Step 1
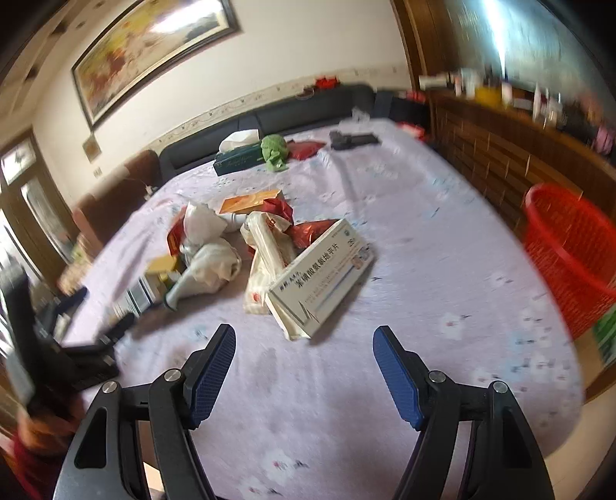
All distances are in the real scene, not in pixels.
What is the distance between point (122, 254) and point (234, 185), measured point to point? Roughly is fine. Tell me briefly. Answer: It's about 13 in.
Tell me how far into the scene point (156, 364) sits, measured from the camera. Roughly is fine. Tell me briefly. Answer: Roughly 8 in.
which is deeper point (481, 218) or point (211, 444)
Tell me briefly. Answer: Probably point (481, 218).
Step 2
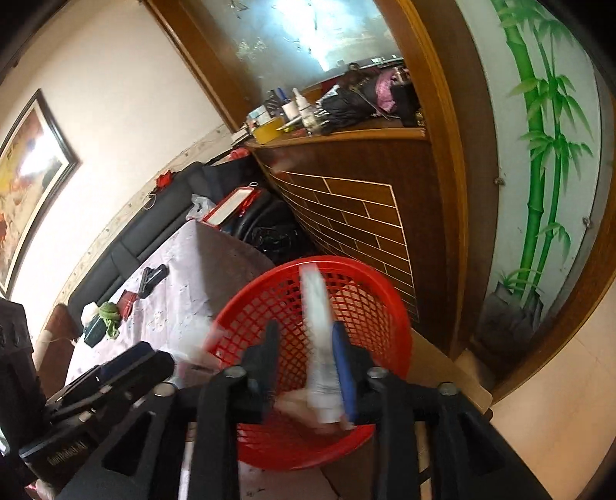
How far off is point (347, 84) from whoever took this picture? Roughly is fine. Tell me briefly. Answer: 15 in or so.
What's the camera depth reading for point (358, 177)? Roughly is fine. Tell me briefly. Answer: I'd say 18 in.
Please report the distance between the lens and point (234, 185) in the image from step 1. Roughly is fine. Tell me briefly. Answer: The depth is 20 in.
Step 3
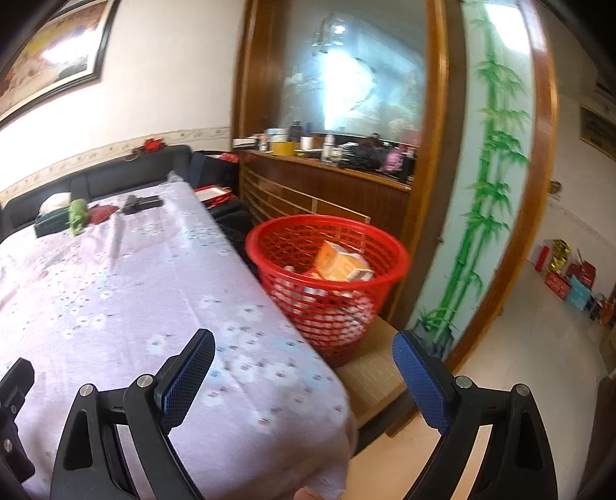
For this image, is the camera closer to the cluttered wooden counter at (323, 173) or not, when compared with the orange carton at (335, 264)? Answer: nope
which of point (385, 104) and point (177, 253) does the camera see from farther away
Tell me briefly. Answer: Point (385, 104) is further away.
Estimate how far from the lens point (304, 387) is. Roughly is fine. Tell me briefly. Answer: Depth: 7 in.
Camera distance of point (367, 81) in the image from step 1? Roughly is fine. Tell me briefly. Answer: 52 in or so.
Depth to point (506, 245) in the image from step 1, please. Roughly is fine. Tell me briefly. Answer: Roughly 8 in.
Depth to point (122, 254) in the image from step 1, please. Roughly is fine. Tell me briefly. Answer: It's about 18 in away.
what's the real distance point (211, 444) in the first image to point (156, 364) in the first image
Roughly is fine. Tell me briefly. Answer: approx 5 in
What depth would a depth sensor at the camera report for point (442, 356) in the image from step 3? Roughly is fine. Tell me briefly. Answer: Somewhere near 25 in.
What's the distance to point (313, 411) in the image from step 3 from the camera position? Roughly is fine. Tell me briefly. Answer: Approximately 6 in.
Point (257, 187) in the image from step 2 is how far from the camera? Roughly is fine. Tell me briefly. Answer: Maybe 51 in.
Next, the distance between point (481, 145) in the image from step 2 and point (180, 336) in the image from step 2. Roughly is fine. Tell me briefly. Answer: About 22 in apart.
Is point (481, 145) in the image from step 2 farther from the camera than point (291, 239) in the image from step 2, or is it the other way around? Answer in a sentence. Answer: Point (291, 239) in the image from step 2 is the more distant one.
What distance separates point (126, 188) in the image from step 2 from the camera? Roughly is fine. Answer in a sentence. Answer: Point (126, 188) in the image from step 2 sits about 54 in away.
